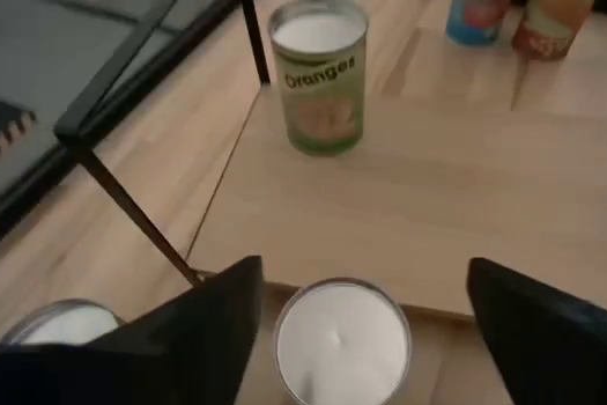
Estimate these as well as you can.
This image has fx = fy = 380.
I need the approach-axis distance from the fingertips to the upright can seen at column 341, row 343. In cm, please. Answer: I'd say 5.7 cm.
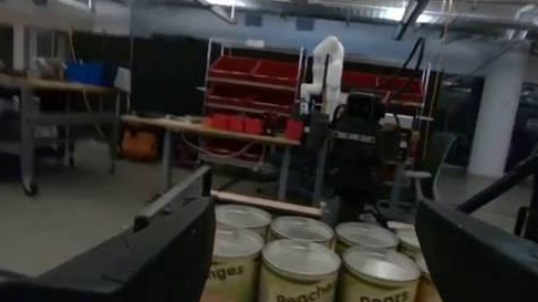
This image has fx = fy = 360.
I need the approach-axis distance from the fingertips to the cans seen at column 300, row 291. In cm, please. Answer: I'd say 13.8 cm.
